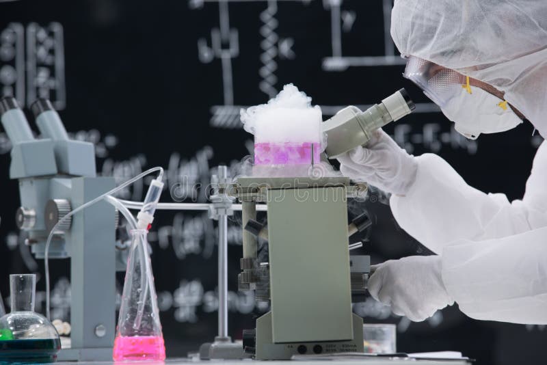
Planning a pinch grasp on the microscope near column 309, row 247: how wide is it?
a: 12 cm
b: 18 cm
b
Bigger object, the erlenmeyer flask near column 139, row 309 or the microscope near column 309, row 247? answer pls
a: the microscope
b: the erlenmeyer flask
a
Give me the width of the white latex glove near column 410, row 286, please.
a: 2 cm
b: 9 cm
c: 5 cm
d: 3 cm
b
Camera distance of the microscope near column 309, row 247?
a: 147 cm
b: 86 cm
a
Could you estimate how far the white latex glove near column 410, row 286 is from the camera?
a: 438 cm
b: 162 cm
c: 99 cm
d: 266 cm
b
